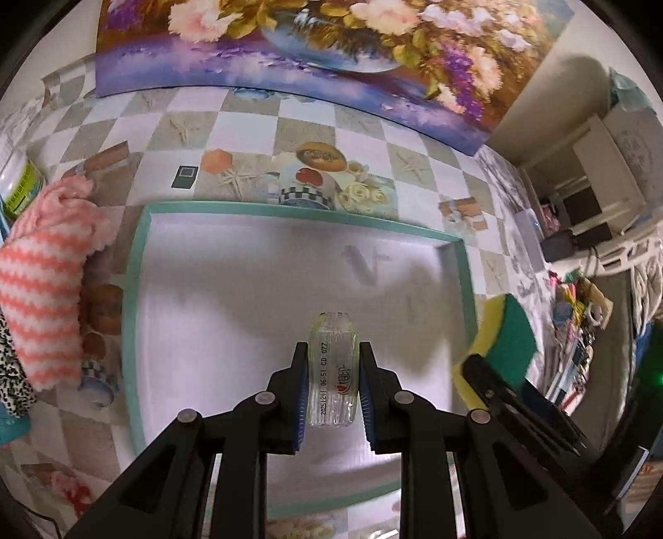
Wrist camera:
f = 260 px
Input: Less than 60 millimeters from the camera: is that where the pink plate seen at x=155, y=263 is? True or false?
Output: I can't answer that: there isn't a pink plate in the photo.
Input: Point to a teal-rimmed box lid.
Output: x=137, y=257
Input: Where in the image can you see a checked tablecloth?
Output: x=248, y=124
